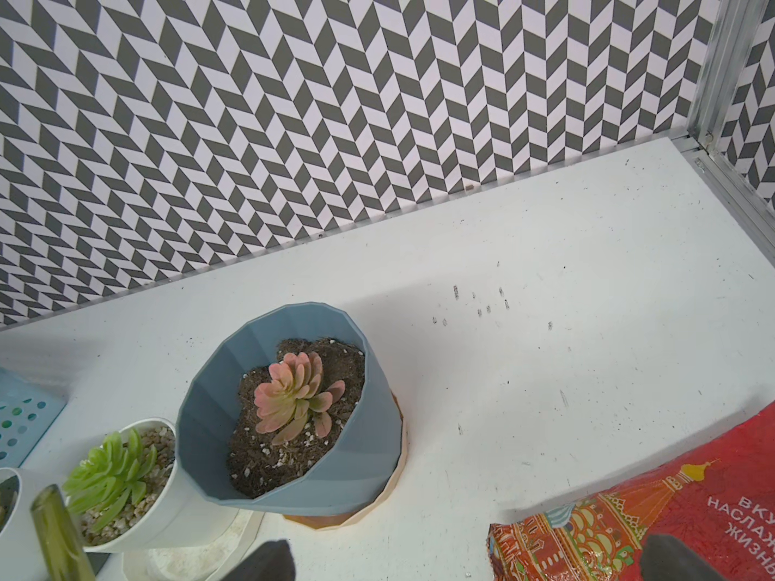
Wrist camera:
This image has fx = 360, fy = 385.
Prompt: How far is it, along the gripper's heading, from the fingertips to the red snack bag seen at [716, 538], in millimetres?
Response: 81 mm

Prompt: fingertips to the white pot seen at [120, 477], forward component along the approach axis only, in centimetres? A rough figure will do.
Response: 13 cm

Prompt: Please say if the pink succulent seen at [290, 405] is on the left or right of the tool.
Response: left

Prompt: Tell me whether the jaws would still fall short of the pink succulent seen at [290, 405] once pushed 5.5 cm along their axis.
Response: yes

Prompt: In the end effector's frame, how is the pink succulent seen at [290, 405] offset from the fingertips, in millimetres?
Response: 101 mm left, then 57 mm down, then 135 mm forward

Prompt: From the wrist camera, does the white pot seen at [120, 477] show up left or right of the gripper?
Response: left

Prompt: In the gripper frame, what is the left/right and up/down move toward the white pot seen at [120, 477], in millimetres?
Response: 228 mm left, then 108 mm down

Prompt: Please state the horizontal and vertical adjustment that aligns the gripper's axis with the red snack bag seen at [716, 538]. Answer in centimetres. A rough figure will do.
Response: 16 cm right, then 10 cm down

